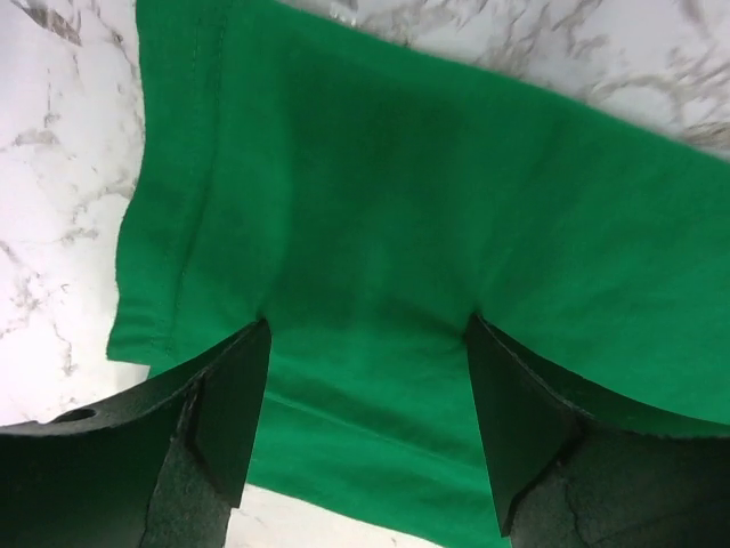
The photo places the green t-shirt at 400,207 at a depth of 5.3 inches.
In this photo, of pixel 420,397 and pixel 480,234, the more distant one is pixel 420,397.
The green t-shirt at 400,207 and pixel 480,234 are 1.0 inches apart.
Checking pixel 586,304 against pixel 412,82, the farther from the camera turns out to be pixel 586,304.
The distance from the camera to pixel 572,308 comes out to 5.6 inches.
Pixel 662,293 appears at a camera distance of 5.3 inches.
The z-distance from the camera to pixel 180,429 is 3.2 inches.
